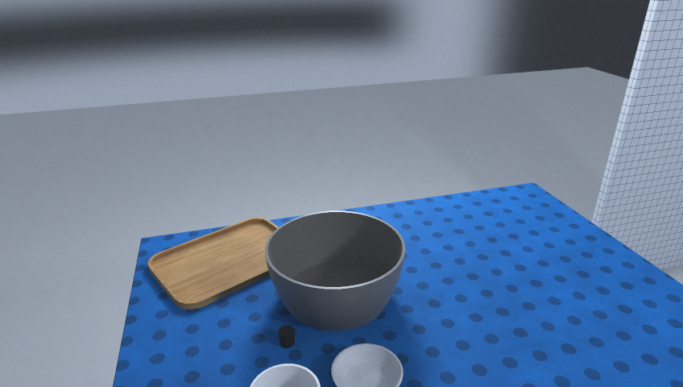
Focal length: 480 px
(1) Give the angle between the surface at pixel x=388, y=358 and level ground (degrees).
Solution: Roughly 54°
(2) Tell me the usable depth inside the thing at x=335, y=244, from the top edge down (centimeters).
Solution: Roughly 9.7 cm
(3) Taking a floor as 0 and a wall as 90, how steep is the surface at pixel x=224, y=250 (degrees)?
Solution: Roughly 0°
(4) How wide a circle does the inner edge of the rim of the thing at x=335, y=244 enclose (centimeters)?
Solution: Roughly 22.2 cm
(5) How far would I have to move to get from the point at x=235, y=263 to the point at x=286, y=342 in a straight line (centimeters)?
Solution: Roughly 25.0 cm
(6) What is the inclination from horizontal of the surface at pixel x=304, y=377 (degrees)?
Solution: Roughly 83°
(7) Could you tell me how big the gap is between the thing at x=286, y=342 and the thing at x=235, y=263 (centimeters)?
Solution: Roughly 15.1 cm
